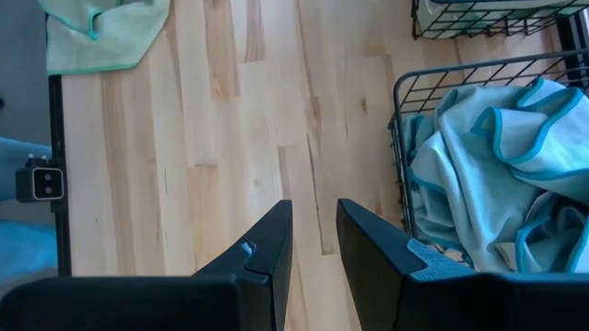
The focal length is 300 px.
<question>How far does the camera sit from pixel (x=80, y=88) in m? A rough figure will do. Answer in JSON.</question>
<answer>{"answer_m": 0.46}</answer>
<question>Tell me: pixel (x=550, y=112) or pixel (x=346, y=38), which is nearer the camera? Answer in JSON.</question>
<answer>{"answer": "pixel (x=550, y=112)"}</answer>
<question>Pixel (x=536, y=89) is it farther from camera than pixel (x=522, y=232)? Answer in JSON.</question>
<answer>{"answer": true}</answer>
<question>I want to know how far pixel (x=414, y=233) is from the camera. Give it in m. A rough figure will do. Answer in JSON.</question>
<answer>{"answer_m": 0.29}</answer>
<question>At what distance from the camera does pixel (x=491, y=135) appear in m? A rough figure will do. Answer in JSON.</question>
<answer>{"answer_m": 0.31}</answer>
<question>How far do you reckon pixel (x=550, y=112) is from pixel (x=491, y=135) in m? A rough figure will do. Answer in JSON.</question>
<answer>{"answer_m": 0.05}</answer>
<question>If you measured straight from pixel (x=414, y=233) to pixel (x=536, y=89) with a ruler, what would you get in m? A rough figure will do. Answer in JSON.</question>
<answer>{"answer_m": 0.20}</answer>
